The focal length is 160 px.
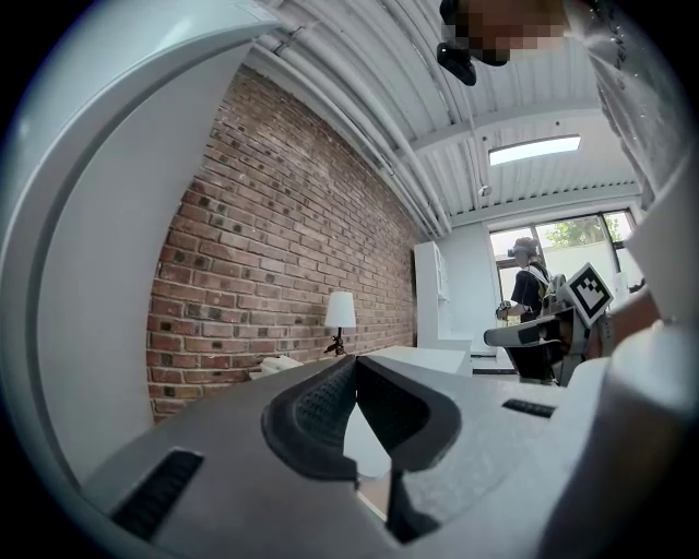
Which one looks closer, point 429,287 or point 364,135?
point 364,135

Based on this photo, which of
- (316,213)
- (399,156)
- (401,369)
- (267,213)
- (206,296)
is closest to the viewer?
(401,369)

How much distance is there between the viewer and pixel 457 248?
266.0 cm

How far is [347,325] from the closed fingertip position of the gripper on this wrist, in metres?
0.675

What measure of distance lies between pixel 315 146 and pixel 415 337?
84.21 inches

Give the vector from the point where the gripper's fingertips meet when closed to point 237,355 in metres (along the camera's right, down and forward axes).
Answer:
(-0.444, 0.244, 0.414)

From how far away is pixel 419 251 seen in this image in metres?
1.907

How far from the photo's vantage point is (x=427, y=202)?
6.673 ft

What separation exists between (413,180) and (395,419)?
2.074 meters

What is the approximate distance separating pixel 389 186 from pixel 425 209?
680 millimetres

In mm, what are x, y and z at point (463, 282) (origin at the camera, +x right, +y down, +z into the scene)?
(1903, 75, 2490)

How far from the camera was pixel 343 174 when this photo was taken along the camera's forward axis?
115.7 cm

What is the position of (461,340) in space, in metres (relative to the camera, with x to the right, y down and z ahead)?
(1.120, 0.636, 1.442)

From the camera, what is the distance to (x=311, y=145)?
927 mm

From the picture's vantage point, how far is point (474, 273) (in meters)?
2.411

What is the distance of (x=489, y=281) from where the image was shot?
2.242 metres

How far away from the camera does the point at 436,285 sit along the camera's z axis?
1.718 m

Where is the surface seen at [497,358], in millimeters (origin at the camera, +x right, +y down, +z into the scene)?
(1395, 775, 1175)

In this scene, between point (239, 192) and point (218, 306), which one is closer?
point (218, 306)

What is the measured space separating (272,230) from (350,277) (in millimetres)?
559

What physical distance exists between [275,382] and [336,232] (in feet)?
3.347

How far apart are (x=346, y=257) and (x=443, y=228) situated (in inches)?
94.07

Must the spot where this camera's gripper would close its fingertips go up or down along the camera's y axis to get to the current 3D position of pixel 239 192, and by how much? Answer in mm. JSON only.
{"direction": "up", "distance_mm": 422}

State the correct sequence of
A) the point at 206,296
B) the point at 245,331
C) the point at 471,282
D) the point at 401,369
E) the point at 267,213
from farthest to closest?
1. the point at 471,282
2. the point at 267,213
3. the point at 245,331
4. the point at 206,296
5. the point at 401,369

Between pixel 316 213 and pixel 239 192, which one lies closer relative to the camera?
pixel 239 192

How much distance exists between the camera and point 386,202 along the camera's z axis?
1.668 metres

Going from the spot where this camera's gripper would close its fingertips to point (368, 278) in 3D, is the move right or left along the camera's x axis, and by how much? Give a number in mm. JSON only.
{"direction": "right", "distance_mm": 122}
